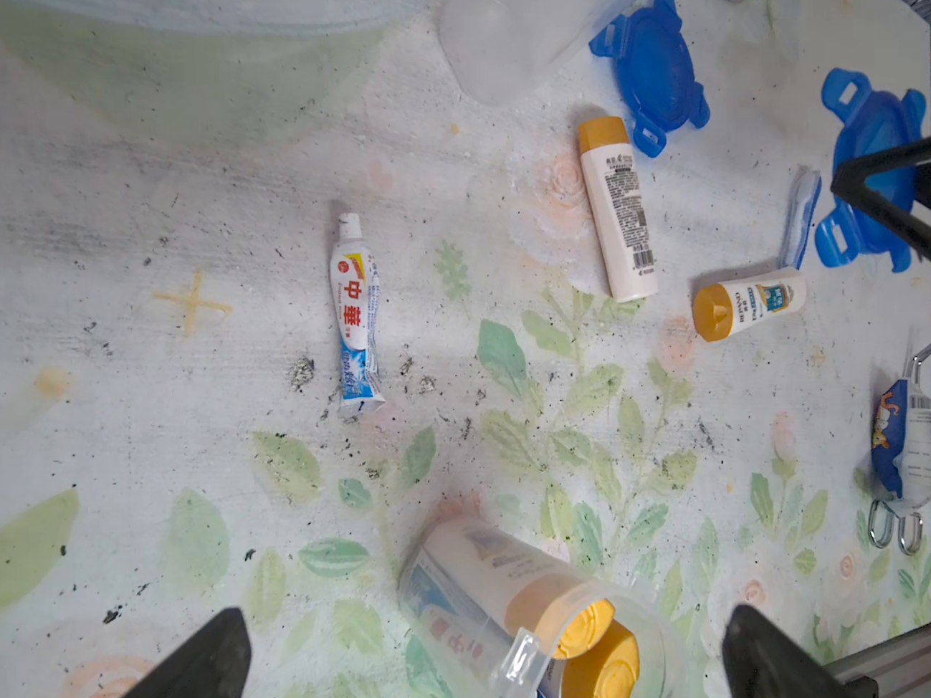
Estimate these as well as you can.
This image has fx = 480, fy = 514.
Is the separation between the white-blue tube at pixel [355, 312] and the tool tip below 9 cm? -> No.
